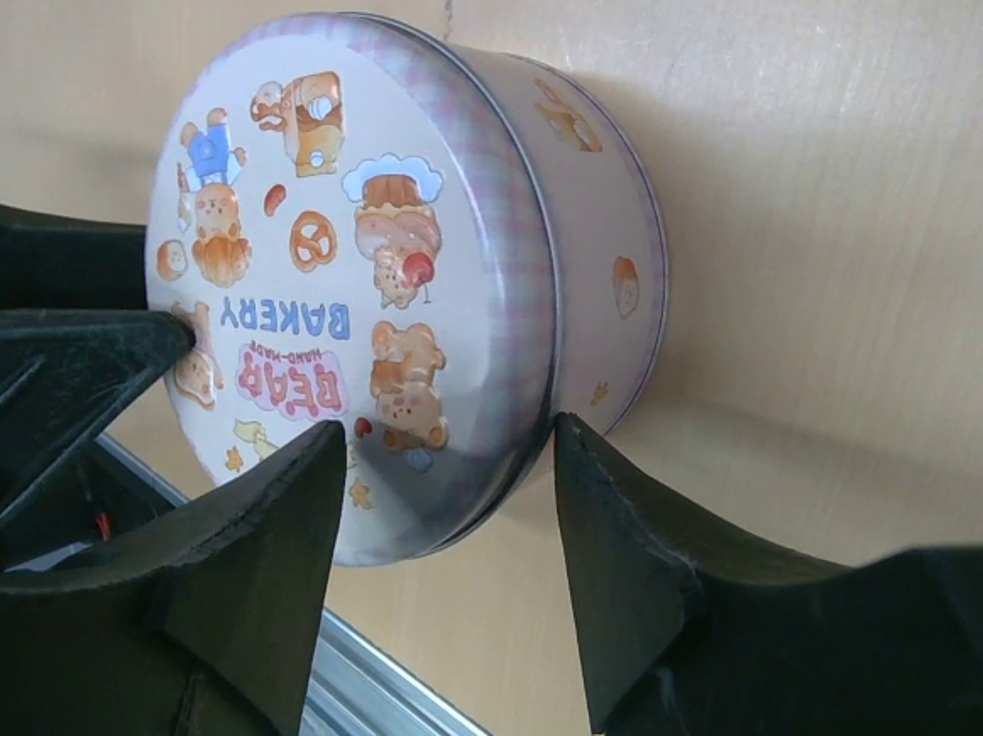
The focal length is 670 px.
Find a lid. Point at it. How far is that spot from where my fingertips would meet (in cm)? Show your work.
Where the fingertips would meet: pixel (448, 433), depth ≈ 14.9 cm
Lid: pixel (345, 244), depth ≈ 14.3 cm
Ahead = object depth − fingertip depth = 14.3 − 14.9 = -0.6 cm
Right of the fingertips ≈ -2.2 cm
Down from the fingertips ≈ -4.1 cm
Distance = √(ahead² + right² + down²) = √((-0.6)² + (-2.2)² + (-4.1)²) = 4.7 cm
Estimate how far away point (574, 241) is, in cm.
13.5
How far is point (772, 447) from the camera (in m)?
0.165
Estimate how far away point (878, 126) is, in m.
0.138
